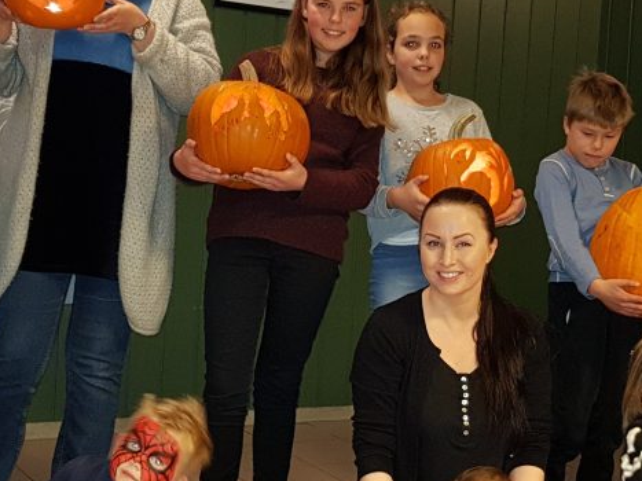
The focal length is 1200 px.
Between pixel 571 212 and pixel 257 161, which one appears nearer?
pixel 257 161

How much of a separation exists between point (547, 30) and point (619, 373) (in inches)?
103

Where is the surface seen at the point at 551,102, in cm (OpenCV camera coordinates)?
(107, -64, 560)

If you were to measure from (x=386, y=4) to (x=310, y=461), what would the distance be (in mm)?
1989

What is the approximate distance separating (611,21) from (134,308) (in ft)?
11.6

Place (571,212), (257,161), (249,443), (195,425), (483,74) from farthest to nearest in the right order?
(483,74) > (249,443) > (571,212) > (257,161) > (195,425)

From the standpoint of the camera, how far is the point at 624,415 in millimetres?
2723

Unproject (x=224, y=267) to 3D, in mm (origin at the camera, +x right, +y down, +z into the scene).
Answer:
(-231, 65, 2893)

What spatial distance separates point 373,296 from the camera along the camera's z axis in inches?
127

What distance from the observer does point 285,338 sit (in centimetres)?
294

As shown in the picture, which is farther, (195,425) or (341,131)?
(341,131)

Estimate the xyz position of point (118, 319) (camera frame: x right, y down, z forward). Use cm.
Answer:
(-49, 19, 294)

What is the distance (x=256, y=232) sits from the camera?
2.89m

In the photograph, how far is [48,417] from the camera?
460 centimetres

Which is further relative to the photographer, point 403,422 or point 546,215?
point 546,215

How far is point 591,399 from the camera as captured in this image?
10.8 feet

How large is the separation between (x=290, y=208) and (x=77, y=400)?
27.9 inches

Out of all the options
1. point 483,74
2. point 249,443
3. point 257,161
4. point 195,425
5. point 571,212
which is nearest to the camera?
point 195,425

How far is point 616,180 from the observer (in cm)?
346

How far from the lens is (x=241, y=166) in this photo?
276 centimetres

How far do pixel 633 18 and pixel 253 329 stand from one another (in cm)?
327

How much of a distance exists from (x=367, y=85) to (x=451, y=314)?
669 mm

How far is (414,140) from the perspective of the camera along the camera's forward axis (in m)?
3.21
